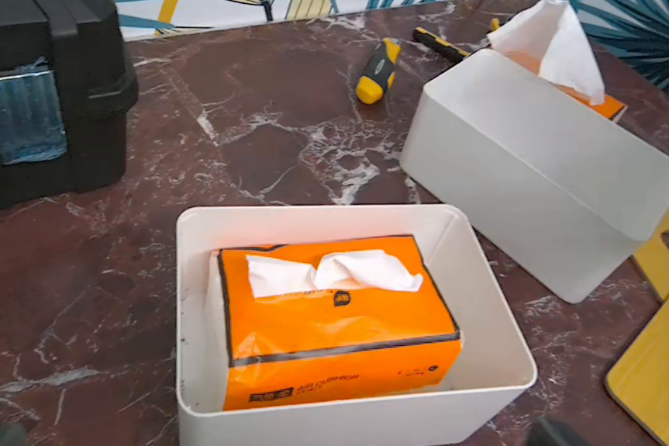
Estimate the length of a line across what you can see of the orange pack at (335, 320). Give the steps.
True size ≈ 14.7 cm
Opposite edges: (226, 329), (450, 312)
Apparent size = √((450 − 226)² + (329 − 312)²) = 225 px
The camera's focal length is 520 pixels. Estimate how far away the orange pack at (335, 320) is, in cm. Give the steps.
Distance from the camera = focal length × true size / apparent size = 520 × 14.7 / 225 = 34.0 cm
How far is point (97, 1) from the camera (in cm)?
37.0
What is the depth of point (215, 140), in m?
0.54
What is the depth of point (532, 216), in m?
0.45
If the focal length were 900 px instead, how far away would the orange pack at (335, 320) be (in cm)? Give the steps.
Distance from the camera = focal length × true size / apparent size = 900 × 14.7 / 225 = 58.8 cm
